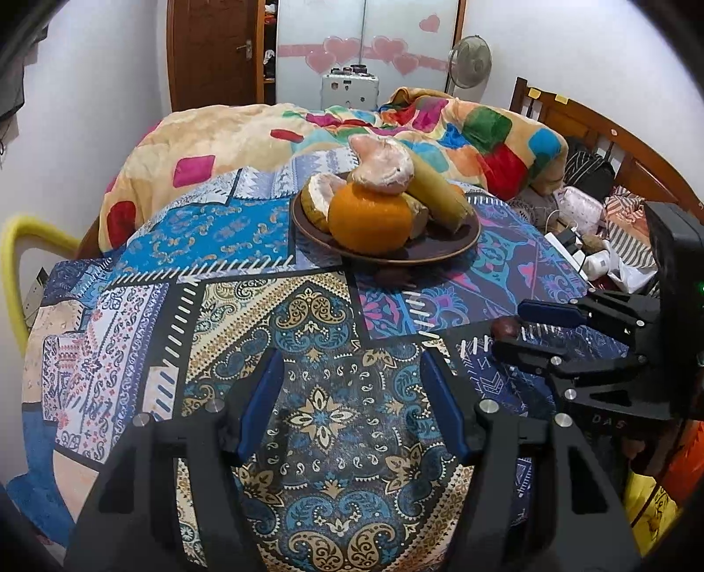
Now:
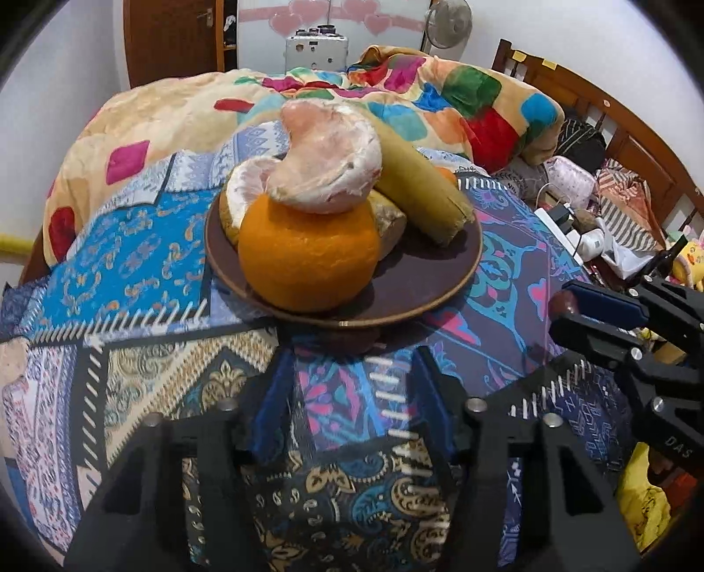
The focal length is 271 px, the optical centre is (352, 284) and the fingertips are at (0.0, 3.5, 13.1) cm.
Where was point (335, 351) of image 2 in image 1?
[383, 286]
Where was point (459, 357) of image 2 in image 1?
[465, 296]
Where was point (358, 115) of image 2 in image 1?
[400, 146]
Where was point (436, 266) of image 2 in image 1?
[448, 243]
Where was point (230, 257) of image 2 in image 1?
[312, 229]
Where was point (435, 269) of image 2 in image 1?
[448, 244]
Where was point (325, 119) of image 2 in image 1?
[380, 147]
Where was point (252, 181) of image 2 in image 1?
[325, 186]
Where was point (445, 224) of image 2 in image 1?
[453, 216]
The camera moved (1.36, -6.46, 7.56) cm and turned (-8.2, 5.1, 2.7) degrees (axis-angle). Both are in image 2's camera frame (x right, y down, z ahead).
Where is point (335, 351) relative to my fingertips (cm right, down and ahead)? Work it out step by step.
Same point in image 1: (383, 286)
Lens distortion: small
Without the rotation = (383, 286) rotated by (8.2, -5.1, -2.7) degrees = (358, 246)
Disparity in y = 246 - 351 = -105 px
Pixels from centre = 246 - 284 = -38 px
Depth = (focal length * move down - pixels from centre * move ahead) / disparity = (271 * (-6.46) - (-38) * 7.56) / (-105) = (-1750.66 - (-287.28)) / (-105) = -1463.38 / (-105) = 13.9 cm
Right of the camera ~ -0.9 cm
Down from the camera ~ 3.6 cm
Offset = (right, down, depth) - fingertips = (-0.9, 3.6, 13.9) - (0.0, 3.5, 13.1) = (-0.9, 0.1, 0.8) cm
Would the fingertips close on that exact spot? maybe
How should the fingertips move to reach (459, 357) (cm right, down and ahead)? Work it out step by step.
Same point in image 1: (465, 296)
Lens distortion: small
Without the rotation = (465, 296) rotated by (8.2, -5.1, -2.7) degrees = (438, 253)
Disparity in y = 253 - 357 = -104 px
Pixels from centre = 253 - 284 = -31 px
Depth = (focal length * move down - pixels from centre * move ahead) / disparity = (271 * (-6.46) - (-31) * 7.56) / (-104) = (-1750.66 - (-234.36)) / (-104) = -1516.3 / (-104) = 14.6 cm
Right of the camera ~ 6.2 cm
Down from the camera ~ 4.3 cm
Offset = (right, down, depth) - fingertips = (6.2, 4.3, 14.6) - (0.0, 3.5, 13.1) = (6.2, 0.8, 1.5) cm
Would the fingertips close on that exact spot? no
